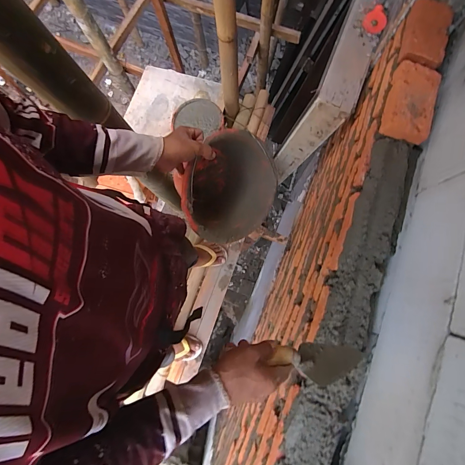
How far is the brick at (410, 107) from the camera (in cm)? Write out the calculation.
Edges: (421, 64), (401, 140)
True span ≈ 19.9 cm
Span in pixels = √((421 - 401)² + (140 - 64)²) = 79 px
Focal length ≈ 300 px
Depth = focal length × true span / span in pixels = 300 × 19.9 / 79 = 75.6 cm
